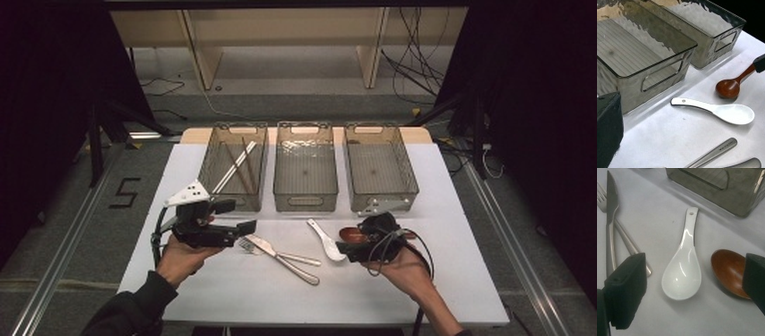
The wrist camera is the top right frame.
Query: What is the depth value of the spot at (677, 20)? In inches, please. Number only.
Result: 14.7
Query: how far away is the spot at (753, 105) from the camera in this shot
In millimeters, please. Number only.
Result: 363
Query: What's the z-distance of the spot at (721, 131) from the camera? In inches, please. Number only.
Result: 11.8
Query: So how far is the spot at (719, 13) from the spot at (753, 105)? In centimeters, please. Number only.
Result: 24.4
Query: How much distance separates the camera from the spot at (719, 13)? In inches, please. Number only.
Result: 18.9
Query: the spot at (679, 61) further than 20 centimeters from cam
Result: Yes
